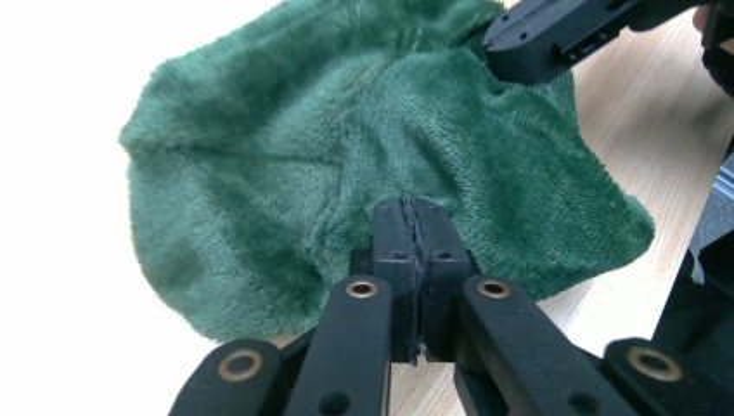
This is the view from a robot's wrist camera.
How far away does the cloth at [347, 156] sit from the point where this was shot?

0.137 m

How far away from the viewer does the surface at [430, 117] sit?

0.131 m

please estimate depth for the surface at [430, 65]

0.139 m

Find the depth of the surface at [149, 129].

0.100 m

